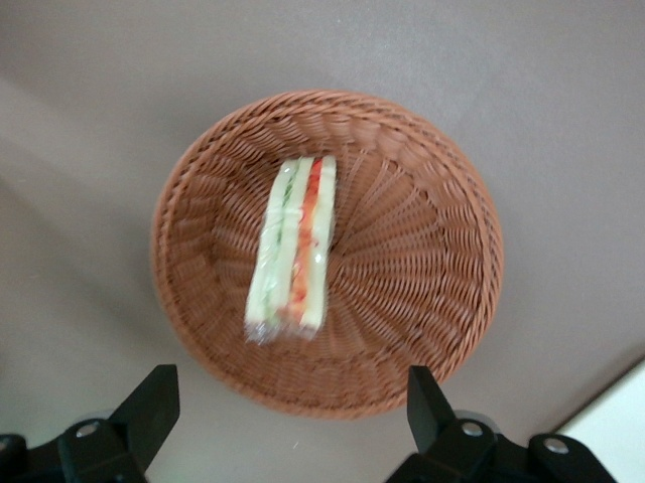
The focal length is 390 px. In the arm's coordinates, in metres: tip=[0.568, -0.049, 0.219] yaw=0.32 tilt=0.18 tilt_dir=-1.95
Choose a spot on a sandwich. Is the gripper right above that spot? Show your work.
Sandwich: at (292, 248)
Where the gripper would land: (325, 273)
Gap right in the picture ≈ -0.023 m
Gap up in the picture ≈ 0.016 m
Picture right, in the arm's axes = (cos(yaw), sin(yaw)) = (cos(0.32), sin(0.32)) = (0.949, 0.315)
Picture up, in the arm's axes = (-sin(yaw), cos(yaw)) = (-0.315, 0.949)
Move = gap right · picture right + gap up · picture up = -0.023 · (0.949, 0.315) + 0.016 · (-0.315, 0.949) = (-0.027, 0.008) m
Target = tip + move = (0.568, -0.049) + (-0.027, 0.008) = (0.541, -0.041) m
Distance to move = √((-0.027)² + 0.008²) = 0.028 m
Lined up (within 0.02 m)? 0.028 ≥ 0.02, so no
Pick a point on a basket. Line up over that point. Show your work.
Basket: at (423, 252)
Where the gripper would land: (325, 273)
Gap right in the picture ≈ 0.079 m
Gap up in the picture ≈ -0.013 m (as if seen from straight overhead; perspective puts the point's pixel above the landing spot)
Picture right, in the arm's axes = (cos(yaw), sin(yaw)) = (cos(0.32), sin(0.32)) = (0.949, 0.315)
Picture up, in the arm's axes = (-sin(yaw), cos(yaw)) = (-0.315, 0.949)
Move = gap right · picture right + gap up · picture up = 0.079 · (0.949, 0.315) + (-0.013) · (-0.315, 0.949) = (0.079, 0.013) m
Target = tip + move = (0.568, -0.049) + (0.079, 0.013) = (0.647, -0.036) m
Distance to move = √(0.079² + 0.013²) = 0.080 m
Lined up before moving (within 0.02 m)? 0.080 ≥ 0.02, so no
